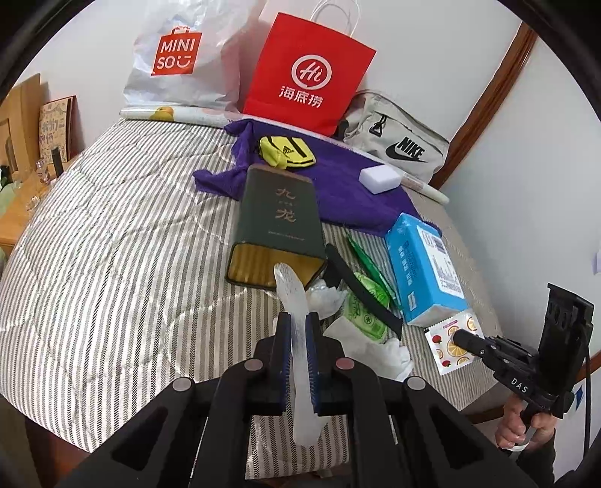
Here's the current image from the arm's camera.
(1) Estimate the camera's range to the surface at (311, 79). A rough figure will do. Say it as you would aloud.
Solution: Thirty-eight centimetres
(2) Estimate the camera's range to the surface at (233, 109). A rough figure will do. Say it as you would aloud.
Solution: Forty-one centimetres
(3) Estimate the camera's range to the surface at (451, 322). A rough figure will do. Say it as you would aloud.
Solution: Twenty-one centimetres
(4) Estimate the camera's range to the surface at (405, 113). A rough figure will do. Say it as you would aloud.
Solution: Forty-six centimetres
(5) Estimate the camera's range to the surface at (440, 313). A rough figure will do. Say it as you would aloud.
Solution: Twenty-four centimetres
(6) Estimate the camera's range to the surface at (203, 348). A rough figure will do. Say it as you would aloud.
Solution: Seventeen centimetres
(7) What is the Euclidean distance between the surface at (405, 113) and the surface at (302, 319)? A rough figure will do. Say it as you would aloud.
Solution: Sixty centimetres
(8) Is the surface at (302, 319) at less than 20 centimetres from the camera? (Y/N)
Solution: Y
